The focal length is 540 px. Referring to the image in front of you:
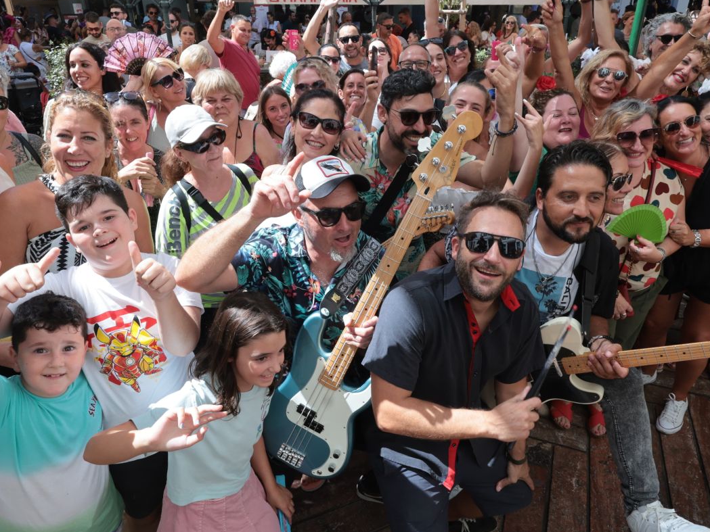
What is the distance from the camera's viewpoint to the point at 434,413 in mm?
2181

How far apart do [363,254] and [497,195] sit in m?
0.69

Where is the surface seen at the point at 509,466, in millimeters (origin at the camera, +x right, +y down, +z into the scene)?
(740, 954, 2570)

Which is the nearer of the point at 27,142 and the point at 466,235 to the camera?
the point at 466,235

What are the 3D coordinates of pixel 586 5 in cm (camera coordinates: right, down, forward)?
(228, -257, 523)

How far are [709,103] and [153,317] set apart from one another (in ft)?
11.4

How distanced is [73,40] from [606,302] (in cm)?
1550

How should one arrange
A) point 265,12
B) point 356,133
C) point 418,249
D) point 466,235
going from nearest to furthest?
point 466,235, point 418,249, point 356,133, point 265,12

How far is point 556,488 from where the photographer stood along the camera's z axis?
3236 mm

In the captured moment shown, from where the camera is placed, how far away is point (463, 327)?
7.39 ft

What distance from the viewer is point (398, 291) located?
7.29ft

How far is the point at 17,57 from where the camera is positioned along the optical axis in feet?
33.1

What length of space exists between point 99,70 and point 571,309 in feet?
14.7

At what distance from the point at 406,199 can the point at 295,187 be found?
42.8 inches

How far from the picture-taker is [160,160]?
13.9ft

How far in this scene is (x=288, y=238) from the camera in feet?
8.61

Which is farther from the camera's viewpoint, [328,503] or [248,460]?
[328,503]

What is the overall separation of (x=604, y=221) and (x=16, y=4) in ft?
131

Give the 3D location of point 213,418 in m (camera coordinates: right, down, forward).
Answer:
(-0.50, 0.54, 1.95)

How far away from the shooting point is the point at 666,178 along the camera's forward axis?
321 centimetres

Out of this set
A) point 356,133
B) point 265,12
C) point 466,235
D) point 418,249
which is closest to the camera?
point 466,235

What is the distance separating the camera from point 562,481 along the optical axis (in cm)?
329

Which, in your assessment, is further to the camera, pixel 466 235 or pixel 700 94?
pixel 700 94
